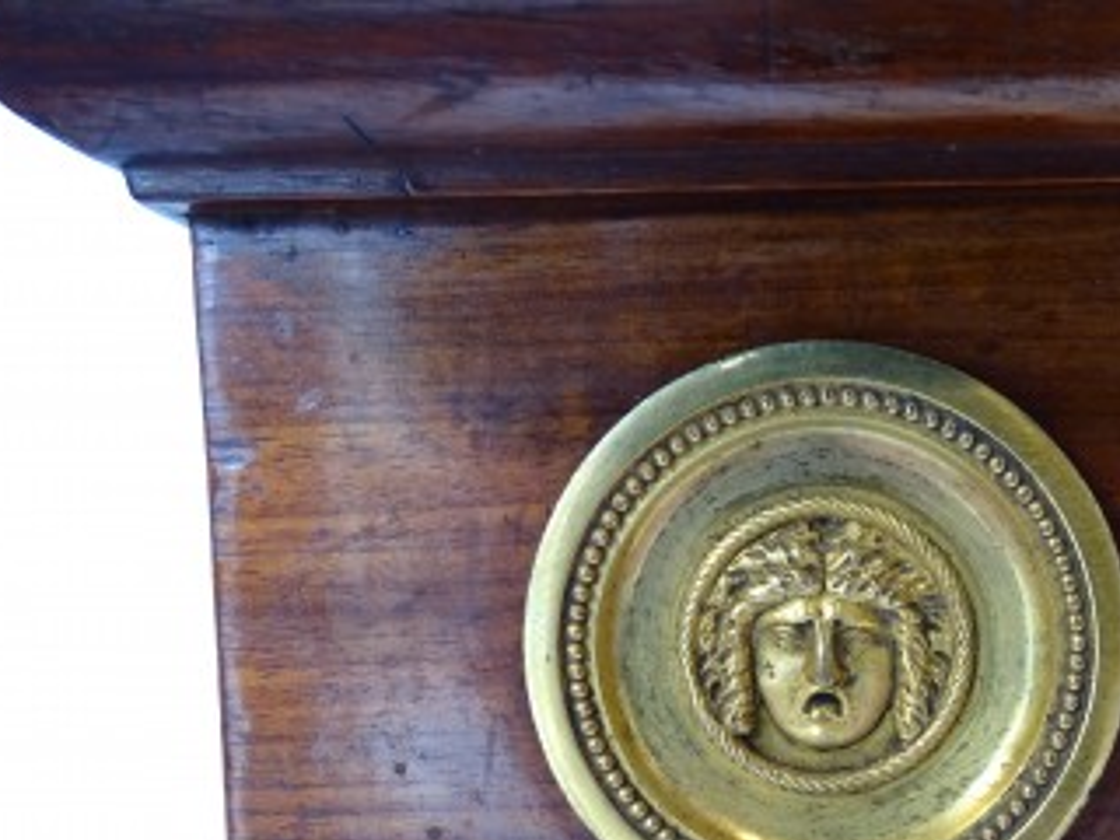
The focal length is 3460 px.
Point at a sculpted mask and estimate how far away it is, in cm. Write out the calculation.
Position in the image: (831, 642)
Endpoints: (705, 701), (953, 579)
Span in pixels = √((953 − 705)² + (701 − 579)²) = 276 px
Real span ≈ 3.4 cm
Distance from the camera = focal length × real span ÷ span in pixels = 3460 × 3.4 ÷ 276 = 42.6 cm
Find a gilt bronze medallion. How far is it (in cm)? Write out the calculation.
Position in the image: (827, 645)
Endpoints: (547, 533), (1107, 750)
Span in pixels = √((1107 − 547)² + (750 − 533)²) = 601 px
Real span ≈ 7.4 cm
Distance from the camera = focal length × real span ÷ span in pixels = 3460 × 7.4 ÷ 601 = 42.6 cm
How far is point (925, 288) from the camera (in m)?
0.42
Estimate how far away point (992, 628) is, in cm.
42.6
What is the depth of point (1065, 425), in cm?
42.4
